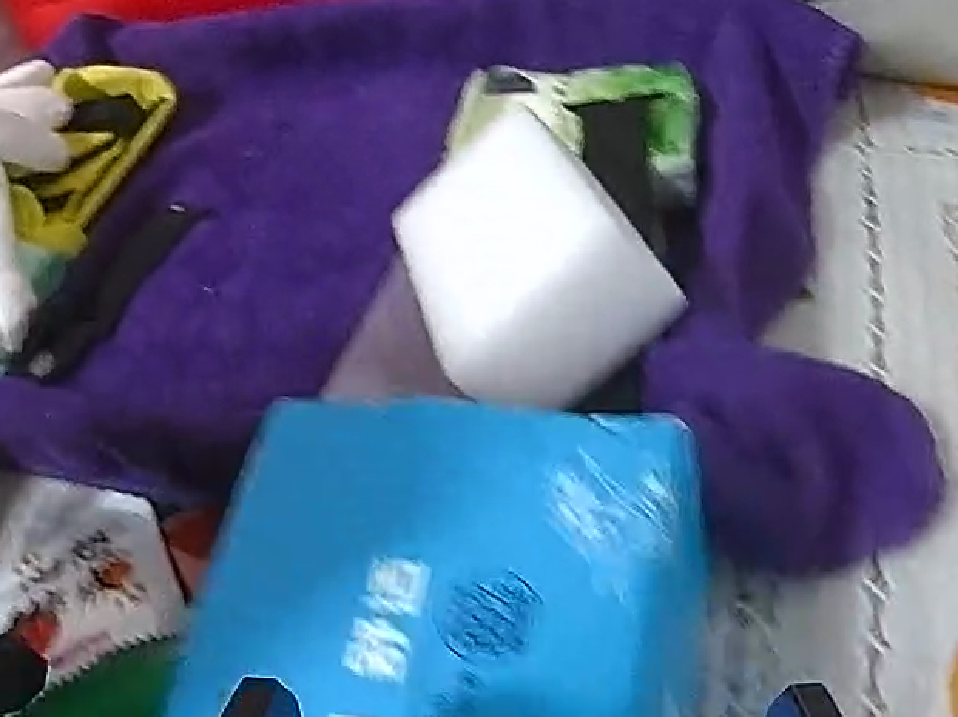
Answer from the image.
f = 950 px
Would you mind estimating how wide the white sponge block seen at (534, 281) is (inches)?

About 2.0 inches across.

What's the length of the vector from the white sponge block seen at (534, 281) to the blue tissue pack seen at (475, 594) (inches)?

About 3.0 inches.

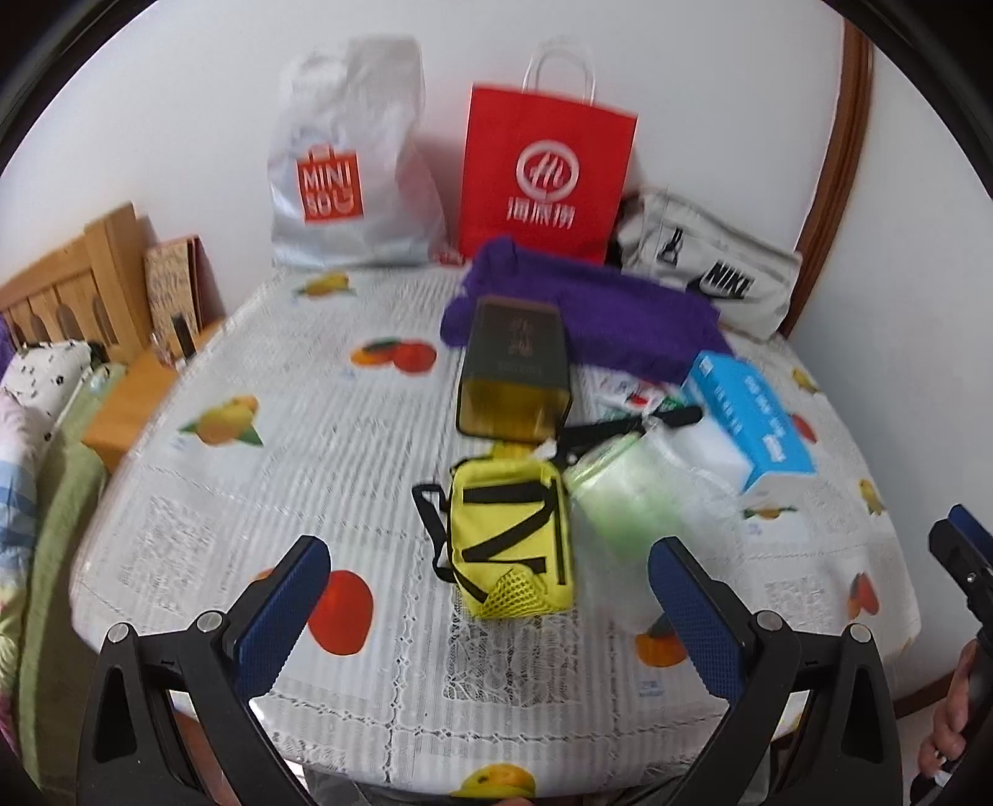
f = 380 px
Would you mind estimating how wide the yellow pouch seen at (504, 538) is (inches)?

About 3.2 inches across.

What's the length of the vector from the yellow pouch seen at (504, 538) to the fruit-print bedcover seen at (308, 421) (inches)?

About 7.3 inches.

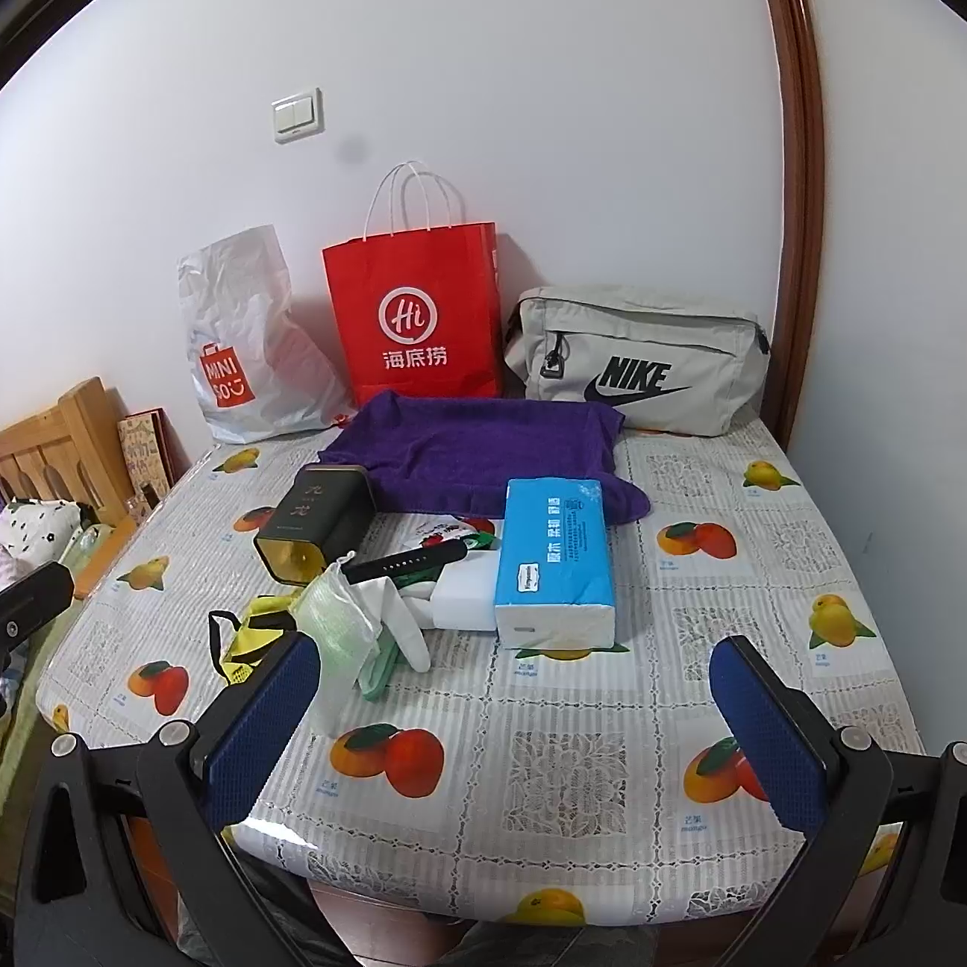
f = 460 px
Would you mind estimating how wide the blue tissue pack seen at (553, 598) is (inches)?

About 3.3 inches across.

What's the length of the vector from the grey Nike bag seen at (674, 362) to the red paper bag seen at (416, 305) (inches)?

About 14.1 inches.

